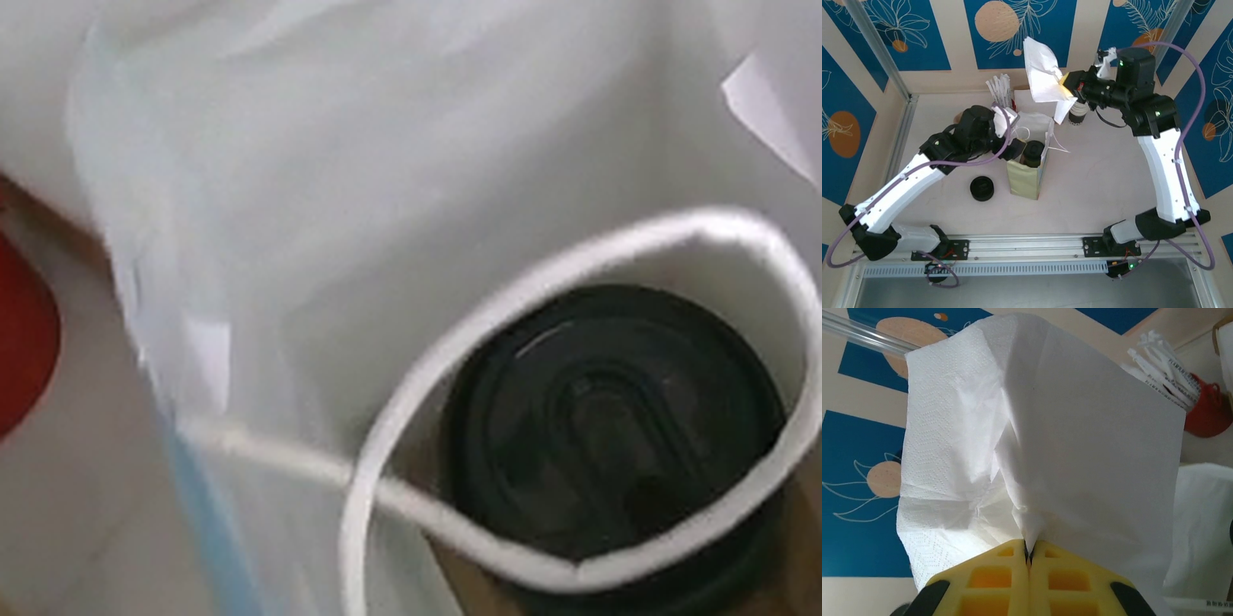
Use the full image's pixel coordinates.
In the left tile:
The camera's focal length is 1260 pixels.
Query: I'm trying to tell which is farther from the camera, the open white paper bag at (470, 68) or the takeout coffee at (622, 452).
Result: takeout coffee
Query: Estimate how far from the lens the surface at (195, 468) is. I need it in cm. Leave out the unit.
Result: 17.2
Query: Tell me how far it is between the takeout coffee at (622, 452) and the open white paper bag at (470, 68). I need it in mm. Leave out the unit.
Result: 103
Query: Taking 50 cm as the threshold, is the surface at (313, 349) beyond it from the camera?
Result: no
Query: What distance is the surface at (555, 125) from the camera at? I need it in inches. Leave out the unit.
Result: 11.3
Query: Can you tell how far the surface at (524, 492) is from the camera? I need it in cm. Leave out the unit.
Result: 30.4
